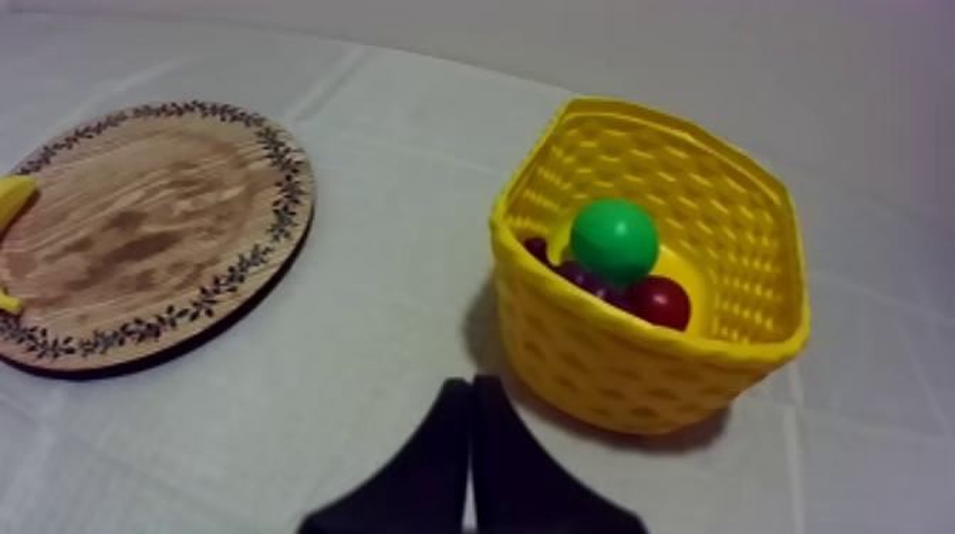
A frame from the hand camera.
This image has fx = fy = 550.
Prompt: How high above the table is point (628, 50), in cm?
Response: 6.3

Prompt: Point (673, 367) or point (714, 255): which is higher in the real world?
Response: point (673, 367)

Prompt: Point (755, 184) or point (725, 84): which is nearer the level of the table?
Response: point (725, 84)

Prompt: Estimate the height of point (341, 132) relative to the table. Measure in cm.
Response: 0.0

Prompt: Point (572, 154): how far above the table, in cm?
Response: 7.1

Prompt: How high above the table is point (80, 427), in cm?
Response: 0.0

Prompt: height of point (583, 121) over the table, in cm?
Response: 9.1

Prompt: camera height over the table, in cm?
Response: 26.9

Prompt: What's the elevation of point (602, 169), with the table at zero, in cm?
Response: 5.5

